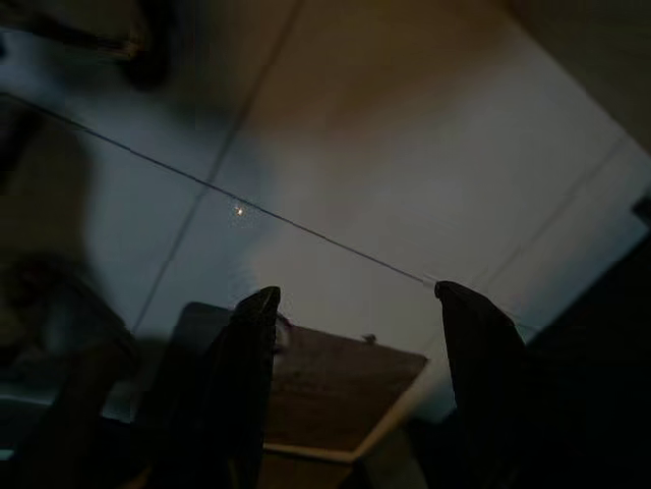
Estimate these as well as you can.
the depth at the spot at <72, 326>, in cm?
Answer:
Estimated at 64.5 cm.
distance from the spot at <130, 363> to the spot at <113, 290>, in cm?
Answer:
Roughly 14.8 cm.
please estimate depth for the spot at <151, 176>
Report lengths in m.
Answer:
Maybe 0.590 m.
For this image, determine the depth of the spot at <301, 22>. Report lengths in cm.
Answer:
Estimated at 51.9 cm.
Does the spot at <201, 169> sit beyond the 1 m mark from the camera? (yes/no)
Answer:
No
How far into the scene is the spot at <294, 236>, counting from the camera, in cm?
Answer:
Roughly 68.5 cm.
